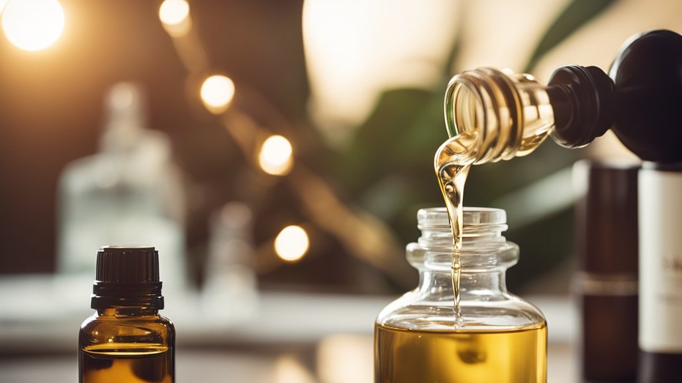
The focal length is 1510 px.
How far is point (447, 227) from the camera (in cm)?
53.2
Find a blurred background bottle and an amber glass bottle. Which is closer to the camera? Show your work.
Blurred background bottle: at (607, 270), depth ≈ 65.5 cm
Amber glass bottle: at (128, 357), depth ≈ 50.6 cm
Comparison: 50.6 < 65.5
Answer: amber glass bottle
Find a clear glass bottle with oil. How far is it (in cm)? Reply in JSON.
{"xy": [459, 345], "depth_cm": 51.1}
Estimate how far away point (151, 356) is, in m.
0.507
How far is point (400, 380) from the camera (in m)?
0.519
